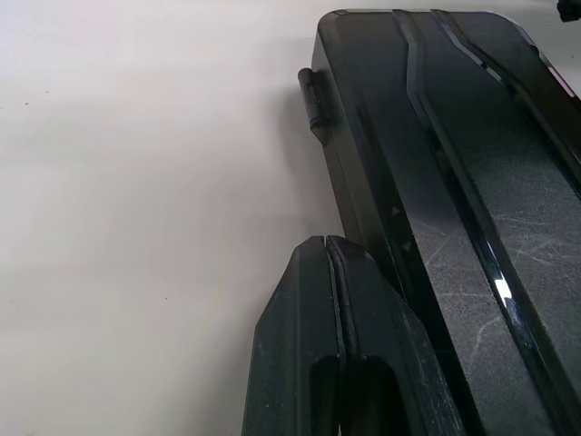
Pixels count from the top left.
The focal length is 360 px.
Judge whether the hinge near [313, 95] lies more than 20 centimeters away from the camera. Answer: no
please estimate depth for the spot at pixel [386, 115] Answer: 10.0 centimeters
What's the straight distance from the hinge near [313, 95] over to the spot at pixel [386, 115]? Answer: 3.1 centimeters
